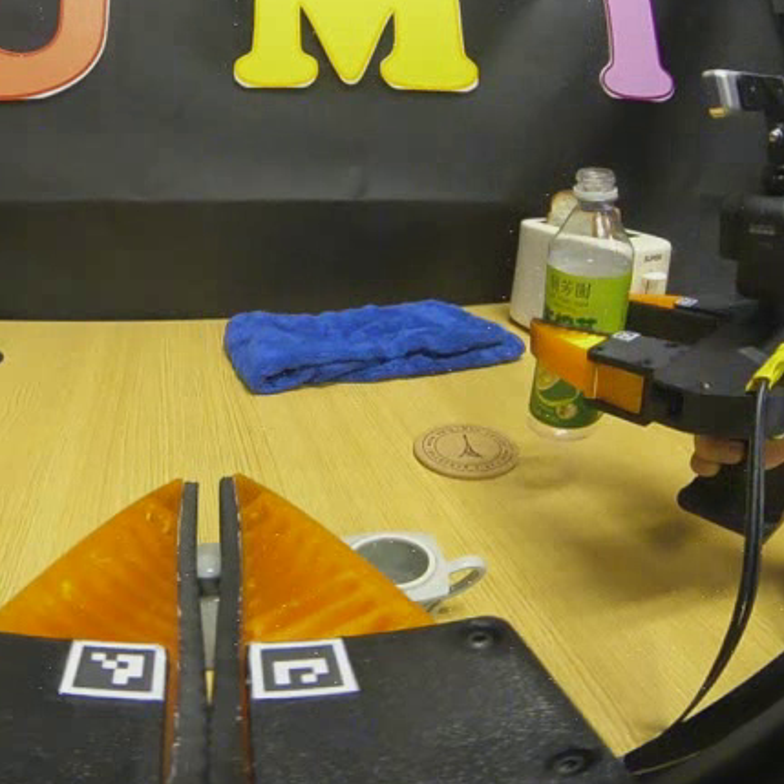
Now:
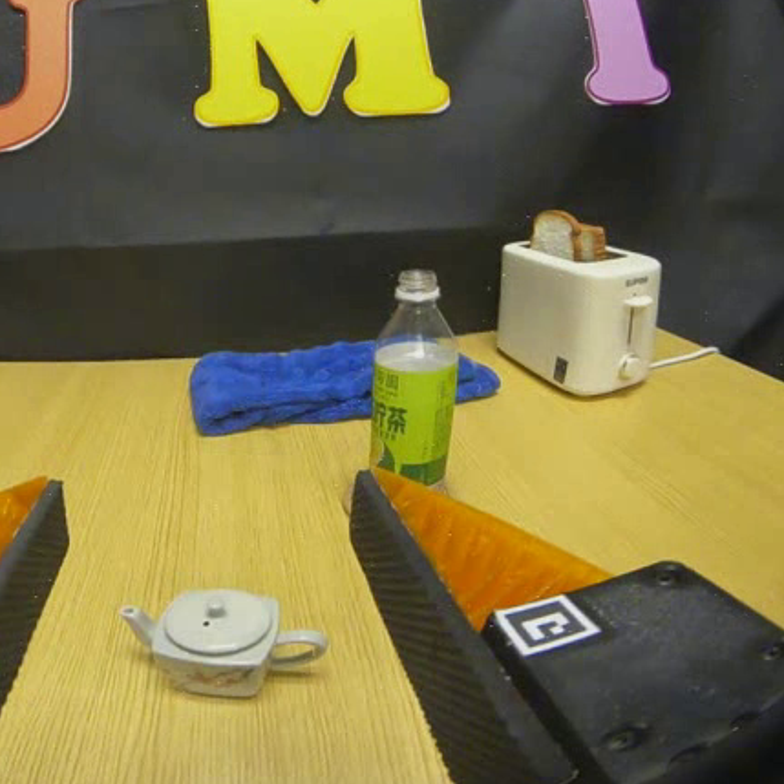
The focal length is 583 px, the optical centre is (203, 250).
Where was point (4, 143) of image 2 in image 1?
[31, 90]
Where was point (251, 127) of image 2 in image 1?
[289, 90]
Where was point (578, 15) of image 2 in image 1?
[598, 14]
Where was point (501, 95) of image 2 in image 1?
[524, 81]
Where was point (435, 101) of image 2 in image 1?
[465, 80]
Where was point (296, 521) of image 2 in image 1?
[380, 477]
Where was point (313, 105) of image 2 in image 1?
[351, 74]
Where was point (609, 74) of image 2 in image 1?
[621, 70]
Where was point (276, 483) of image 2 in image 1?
[346, 439]
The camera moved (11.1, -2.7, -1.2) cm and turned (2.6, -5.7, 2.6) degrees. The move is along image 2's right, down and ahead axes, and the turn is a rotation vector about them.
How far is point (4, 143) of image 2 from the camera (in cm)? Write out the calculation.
Match in image 1: (31, 90)
Lens distortion: too large to triangulate
Depth ~ 76.1 cm
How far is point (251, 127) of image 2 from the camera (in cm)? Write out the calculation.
Match in image 1: (289, 90)
Lens distortion: too large to triangulate
Depth ~ 72.8 cm
